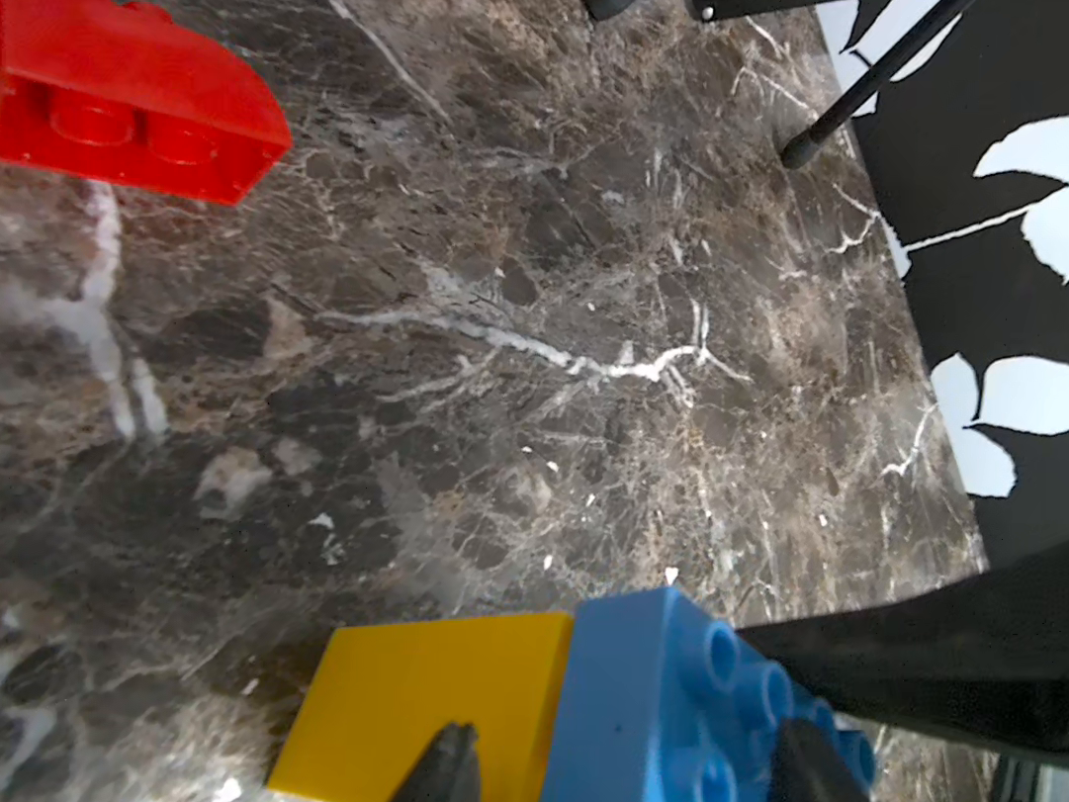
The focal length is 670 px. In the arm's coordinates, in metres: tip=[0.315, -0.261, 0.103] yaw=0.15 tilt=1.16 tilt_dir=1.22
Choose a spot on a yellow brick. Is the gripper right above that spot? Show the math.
Yellow brick: pixel (403, 679)
Going straight down, the gripper lands at: (615, 748)
Gap right in the image ≈ -0.003 m
Gap up in the image ≈ 0.011 m
Image right, in the arm's axes = (cos(yaw), sin(yaw)) = (cos(0.15), sin(0.15)) = (0.989, 0.149)
Image up, in the arm's axes = (-sin(yaw), cos(yaw)) = (-0.149, 0.989)
Move = gap right · image right + gap up · image up = -0.003 · (0.989, 0.149) + 0.011 · (-0.149, 0.989) = (-0.005, 0.010) m
Goal = tip + move = (0.315, -0.261) + (-0.005, 0.010) = (0.310, -0.251) m
Length of the move = √((-0.005)² + 0.010²) = 0.011 m
Lined up (within 0.02 m)? 0.011 < 0.02, so yes
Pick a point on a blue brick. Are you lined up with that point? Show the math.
Blue brick: pixel (673, 700)
Going straight down, the gripper lands at: (615, 748)
Gap right in the image ≈ 0.000 m
Gap up in the image ≈ 0.005 m
Image right, in the arm's axes = (cos(yaw), sin(yaw)) = (cos(0.15), sin(0.15)) = (0.989, 0.149)
Image up, in the arm's axes = (-sin(yaw), cos(yaw)) = (-0.149, 0.989)
Move = gap right · image right + gap up · image up = 0.000 · (0.989, 0.149) + 0.005 · (-0.149, 0.989) = (-0.001, 0.005) m
Goal = tip + move = (0.315, -0.261) + (-0.001, 0.005) = (0.314, -0.256) m
Length of the move = √((-0.001)² + 0.005²) = 0.005 m
Lined up (within 0.02 m)? 0.005 < 0.02, so yes
